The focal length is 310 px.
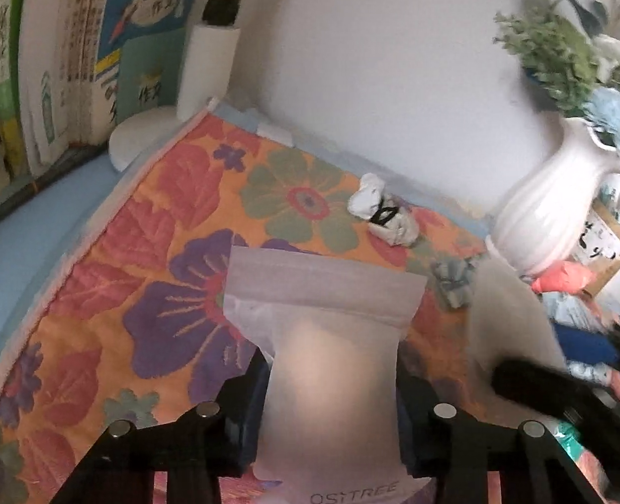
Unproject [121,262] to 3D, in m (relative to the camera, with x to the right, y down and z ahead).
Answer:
(-0.102, 0.004, 0.142)

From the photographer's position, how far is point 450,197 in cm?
33.9

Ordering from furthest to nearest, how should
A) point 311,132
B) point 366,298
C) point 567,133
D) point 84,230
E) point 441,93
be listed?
point 311,132, point 441,93, point 567,133, point 84,230, point 366,298

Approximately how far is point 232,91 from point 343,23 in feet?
0.455

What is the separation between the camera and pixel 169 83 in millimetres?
291

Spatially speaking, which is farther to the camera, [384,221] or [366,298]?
[384,221]

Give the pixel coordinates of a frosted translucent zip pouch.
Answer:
(328,354)

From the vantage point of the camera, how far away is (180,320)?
134mm

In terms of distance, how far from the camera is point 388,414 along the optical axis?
8.4 centimetres

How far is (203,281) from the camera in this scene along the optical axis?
154 millimetres

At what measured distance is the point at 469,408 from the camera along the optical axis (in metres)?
0.140

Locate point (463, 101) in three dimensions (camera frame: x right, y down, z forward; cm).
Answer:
(16.5, -16.9, 27.6)

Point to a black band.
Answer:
(386, 212)

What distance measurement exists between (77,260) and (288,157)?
181 millimetres

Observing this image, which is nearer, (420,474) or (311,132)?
(420,474)

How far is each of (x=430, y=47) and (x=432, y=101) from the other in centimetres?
6.2

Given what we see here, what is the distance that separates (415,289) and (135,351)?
0.128 meters

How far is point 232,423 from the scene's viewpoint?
6.9 cm

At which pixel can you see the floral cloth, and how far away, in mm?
(139, 250), 152 mm

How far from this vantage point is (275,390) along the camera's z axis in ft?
0.297
